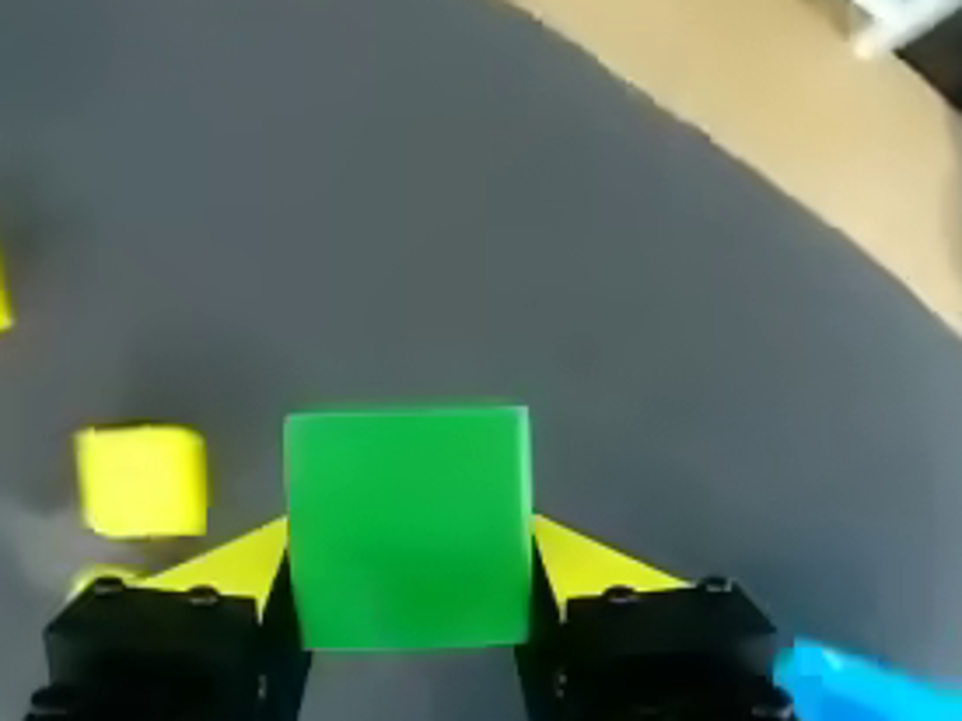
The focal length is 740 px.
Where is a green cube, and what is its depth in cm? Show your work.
Pixel: (411, 502)
Edges: (287, 533), (529, 525)
Apparent span = sqrt((529 - 287)^2 + (533 - 525)^2) = 242 px
Real span ≈ 4.0 cm
Distance = focal length * real span / apparent span = 740 * 4.0 / 242 = 12.2 cm
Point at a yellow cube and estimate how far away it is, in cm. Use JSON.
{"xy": [148, 467], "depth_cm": 18.9}
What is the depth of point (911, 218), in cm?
123.2
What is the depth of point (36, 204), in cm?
22.6
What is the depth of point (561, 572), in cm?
11.4
